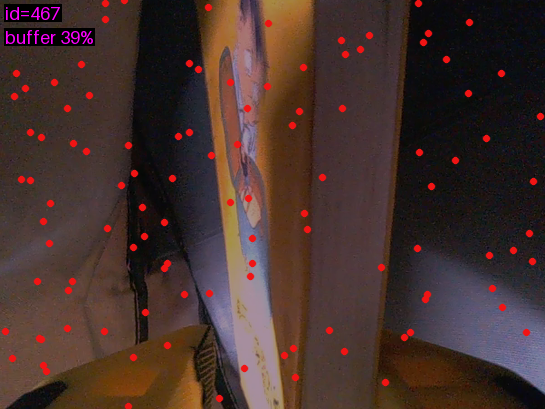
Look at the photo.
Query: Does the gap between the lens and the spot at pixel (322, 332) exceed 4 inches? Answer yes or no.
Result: No.
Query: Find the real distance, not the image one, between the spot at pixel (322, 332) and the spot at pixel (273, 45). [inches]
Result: 2.1 inches.
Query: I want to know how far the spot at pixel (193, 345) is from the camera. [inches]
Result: 3.0 inches.
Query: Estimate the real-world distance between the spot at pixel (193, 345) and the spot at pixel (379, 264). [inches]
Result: 1.7 inches.
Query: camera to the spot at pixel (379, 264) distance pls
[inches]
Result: 2.5 inches.
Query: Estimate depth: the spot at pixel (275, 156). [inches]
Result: 2.7 inches.
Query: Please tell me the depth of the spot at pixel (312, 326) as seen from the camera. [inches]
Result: 2.4 inches.
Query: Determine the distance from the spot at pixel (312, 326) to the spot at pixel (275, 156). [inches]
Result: 1.3 inches.
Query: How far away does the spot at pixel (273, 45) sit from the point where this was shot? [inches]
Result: 2.5 inches.
